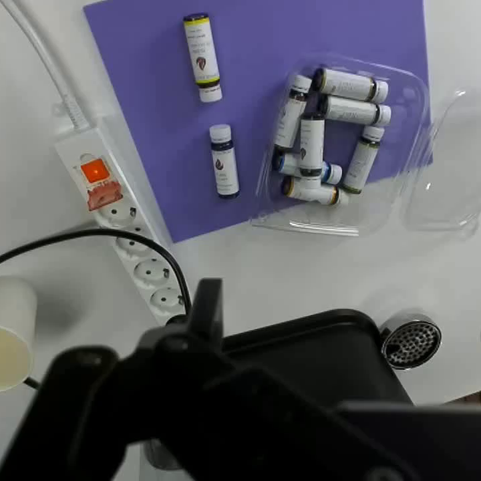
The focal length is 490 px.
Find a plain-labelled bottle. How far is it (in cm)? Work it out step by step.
Pixel: (225, 161)
Opposite edges: (219, 124), (229, 197)
Size in pixels = sqrt((229 - 219)^2 + (197 - 124)^2) = 74 px
Real size ≈ 8.0 cm
Depth = focal length * real size / size in pixels = 490 * 8.0 / 74 = 53.0 cm
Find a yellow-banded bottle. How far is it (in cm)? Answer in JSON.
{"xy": [203, 57], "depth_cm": 46.6}
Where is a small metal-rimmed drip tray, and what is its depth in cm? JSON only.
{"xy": [411, 341], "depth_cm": 72.5}
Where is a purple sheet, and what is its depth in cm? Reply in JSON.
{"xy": [155, 86], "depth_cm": 48.8}
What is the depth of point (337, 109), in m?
0.51
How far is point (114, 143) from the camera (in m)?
0.50
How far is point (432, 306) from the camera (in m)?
0.73
